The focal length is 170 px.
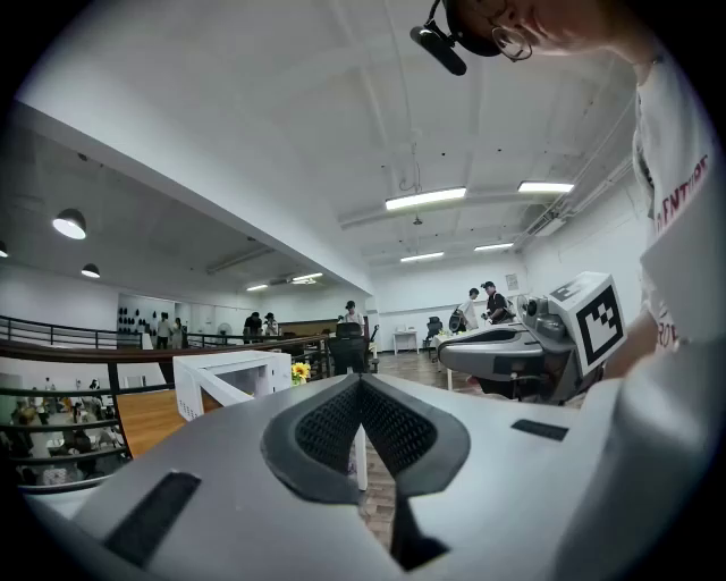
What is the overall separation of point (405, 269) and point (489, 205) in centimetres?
318.9

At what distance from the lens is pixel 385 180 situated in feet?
9.000

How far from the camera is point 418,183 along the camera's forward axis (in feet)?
9.210

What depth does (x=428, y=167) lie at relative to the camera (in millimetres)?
2450

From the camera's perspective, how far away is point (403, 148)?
6.933 feet

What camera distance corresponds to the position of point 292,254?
2216 millimetres

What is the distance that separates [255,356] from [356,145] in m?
2.807

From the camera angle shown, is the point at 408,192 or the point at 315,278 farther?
the point at 315,278

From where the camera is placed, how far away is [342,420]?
0.254 feet

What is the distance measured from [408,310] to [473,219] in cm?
334.9

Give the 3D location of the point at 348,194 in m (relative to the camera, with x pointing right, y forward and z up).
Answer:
(-0.231, 3.007, 1.830)

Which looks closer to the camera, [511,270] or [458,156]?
[458,156]

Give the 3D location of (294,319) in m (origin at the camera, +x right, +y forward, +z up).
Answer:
(-2.230, 5.490, -0.968)

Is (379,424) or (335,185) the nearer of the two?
(379,424)

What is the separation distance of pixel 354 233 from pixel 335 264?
124.5 cm

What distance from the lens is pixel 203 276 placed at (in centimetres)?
418.1

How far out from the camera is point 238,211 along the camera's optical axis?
4.262ft
